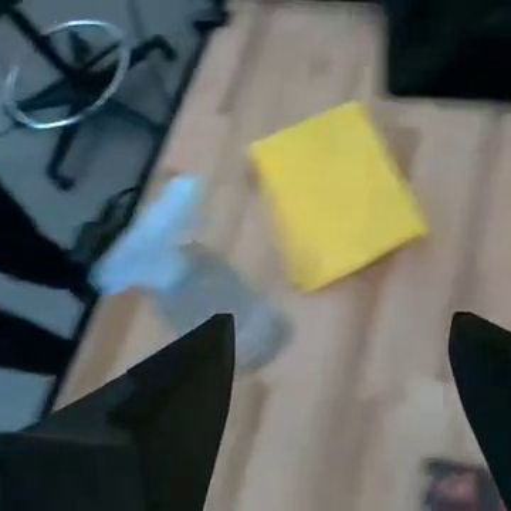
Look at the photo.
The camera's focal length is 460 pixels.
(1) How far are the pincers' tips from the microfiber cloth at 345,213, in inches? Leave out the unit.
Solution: 16.0
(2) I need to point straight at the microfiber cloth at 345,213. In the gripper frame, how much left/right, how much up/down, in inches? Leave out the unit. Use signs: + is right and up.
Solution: [1.4, -3.1]
